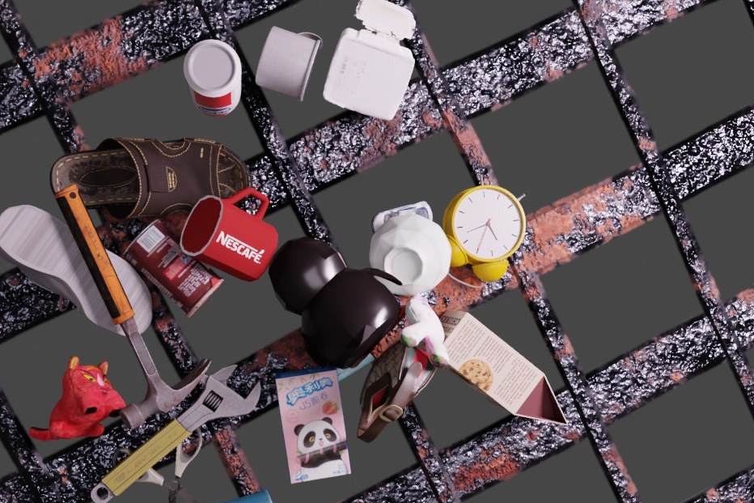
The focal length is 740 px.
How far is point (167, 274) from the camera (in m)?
0.963
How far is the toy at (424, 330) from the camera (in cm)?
96.8
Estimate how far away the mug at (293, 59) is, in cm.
101.1
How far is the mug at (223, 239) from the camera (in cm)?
98.3
